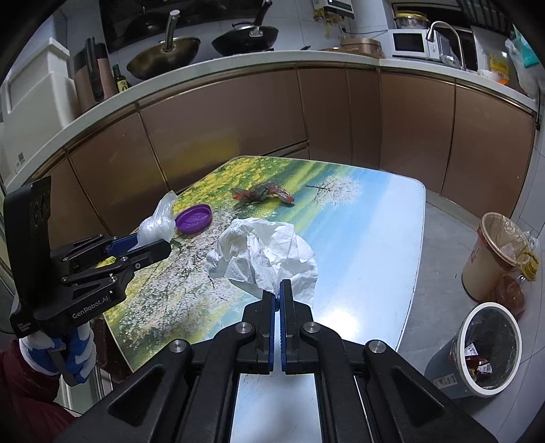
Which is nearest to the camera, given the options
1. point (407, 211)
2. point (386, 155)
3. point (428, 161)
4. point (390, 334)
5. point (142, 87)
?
point (390, 334)

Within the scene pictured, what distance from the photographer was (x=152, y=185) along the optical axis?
0.569 meters

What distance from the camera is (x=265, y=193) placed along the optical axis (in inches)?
16.44

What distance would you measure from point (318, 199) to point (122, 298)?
0.366 metres

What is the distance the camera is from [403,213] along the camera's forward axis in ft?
1.078

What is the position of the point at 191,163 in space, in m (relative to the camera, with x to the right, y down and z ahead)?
(-0.274, -0.223, 0.612)

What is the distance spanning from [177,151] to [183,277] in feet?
1.449

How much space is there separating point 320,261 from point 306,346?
22.1 cm

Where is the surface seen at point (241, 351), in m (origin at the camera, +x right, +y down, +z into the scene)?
(-0.014, 0.046, 0.071)

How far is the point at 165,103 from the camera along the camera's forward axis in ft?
1.513

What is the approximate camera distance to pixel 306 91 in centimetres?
68.9

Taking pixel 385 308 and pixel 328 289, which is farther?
pixel 328 289

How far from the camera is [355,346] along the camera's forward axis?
7.2cm

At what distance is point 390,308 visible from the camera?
0.213 m

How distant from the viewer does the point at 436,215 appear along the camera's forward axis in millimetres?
936

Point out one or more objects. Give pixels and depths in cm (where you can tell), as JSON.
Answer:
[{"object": "tan bucket", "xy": [494, 252]}, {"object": "crumpled white paper napkin", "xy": [266, 252], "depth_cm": 13.8}, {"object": "grey trash bin", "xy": [484, 344]}]

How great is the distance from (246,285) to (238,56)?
2.279 feet

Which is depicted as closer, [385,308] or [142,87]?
[385,308]
